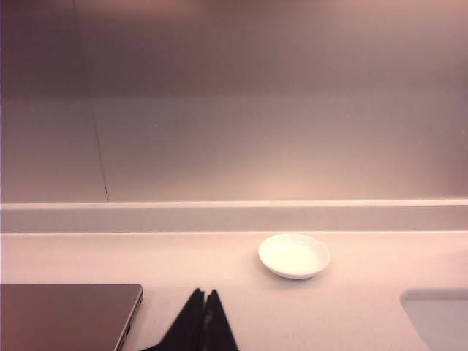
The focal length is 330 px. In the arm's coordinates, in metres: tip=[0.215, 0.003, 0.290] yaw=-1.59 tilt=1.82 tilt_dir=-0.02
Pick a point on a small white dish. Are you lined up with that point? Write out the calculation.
Small white dish: at (295, 256)
Where the gripper would land if it went straight down: below the image
Offset right in the image ≈ 0.086 m
Offset up in the image ≈ 0.365 m
Image right, in the arm's axes = (cos(yaw), sin(yaw)) = (cos(-1.59), sin(-1.59)) = (-0.019, -1.000)
Image up, in the arm's axes = (-sin(yaw), cos(yaw)) = (1.000, -0.019)
Move = offset right · image right + offset up · image up = 0.086 · (-0.019, -1.000) + 0.365 · (1.000, -0.019) = (0.363, -0.093) m
Goal = tip + move = (0.215, 0.003) + (0.363, -0.093) = (0.578, -0.090) m
Length of the move = √(0.363² + (-0.093)²) = 0.375 m
Lined up (within 0.02 m)? 0.375 ≥ 0.02, so no
